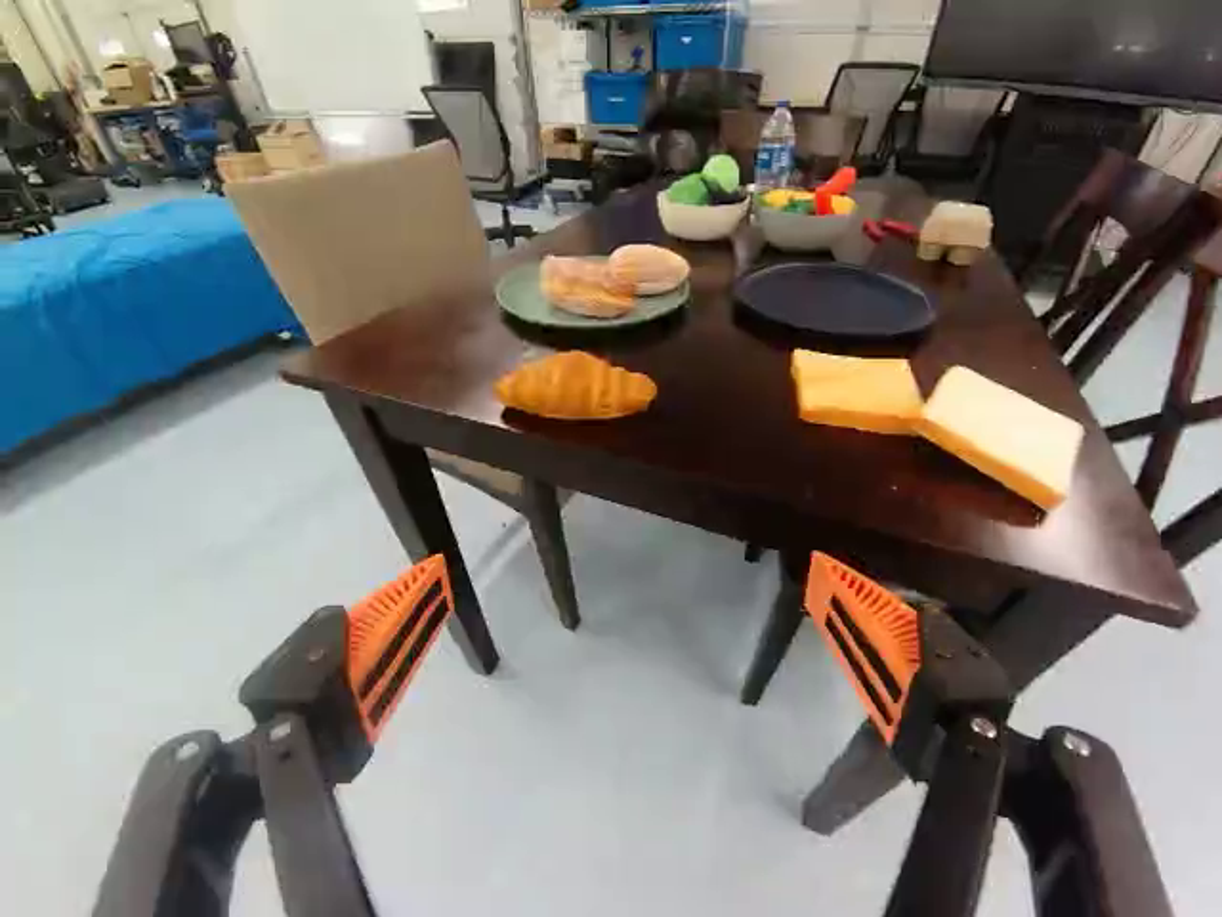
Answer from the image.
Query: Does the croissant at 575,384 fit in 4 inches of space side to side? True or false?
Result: true
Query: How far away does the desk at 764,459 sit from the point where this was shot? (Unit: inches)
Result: 14.4
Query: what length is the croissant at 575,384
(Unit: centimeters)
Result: 14.1
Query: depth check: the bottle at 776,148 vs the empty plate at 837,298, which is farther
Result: bottle
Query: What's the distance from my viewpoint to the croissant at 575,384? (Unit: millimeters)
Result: 384
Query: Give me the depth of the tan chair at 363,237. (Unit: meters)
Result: 0.815
